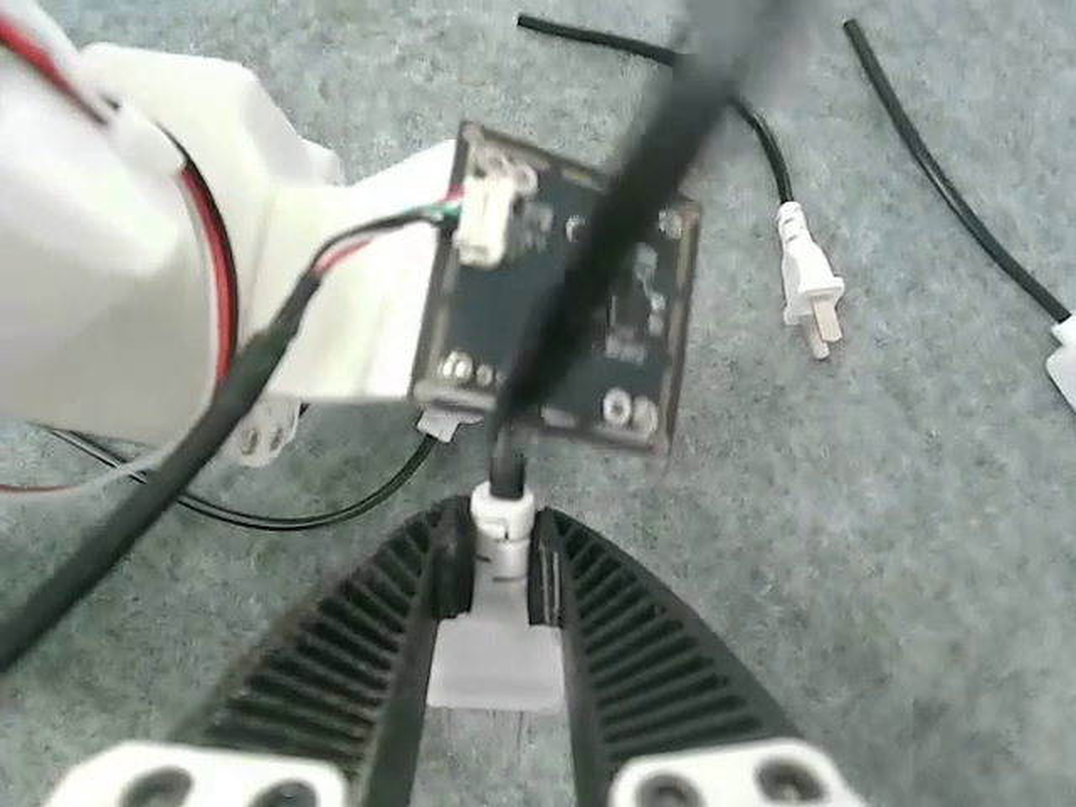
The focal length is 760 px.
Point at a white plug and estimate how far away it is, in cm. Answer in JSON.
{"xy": [812, 290], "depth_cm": 23.1}
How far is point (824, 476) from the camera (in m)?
0.24
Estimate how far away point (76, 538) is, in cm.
21.4
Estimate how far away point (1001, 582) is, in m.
0.24
